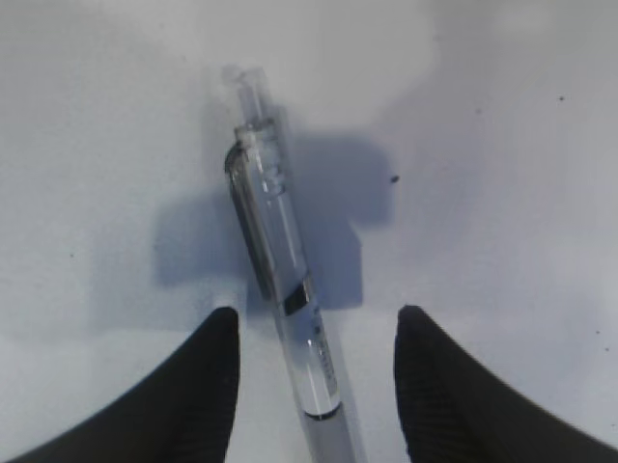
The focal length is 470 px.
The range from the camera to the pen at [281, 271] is 4.9 inches.
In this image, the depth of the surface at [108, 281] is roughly 5.0 inches.
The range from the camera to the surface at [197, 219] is 5.1 inches.
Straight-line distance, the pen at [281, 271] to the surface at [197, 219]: 1.1 inches.
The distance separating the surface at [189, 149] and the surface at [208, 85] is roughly 0.7 inches.
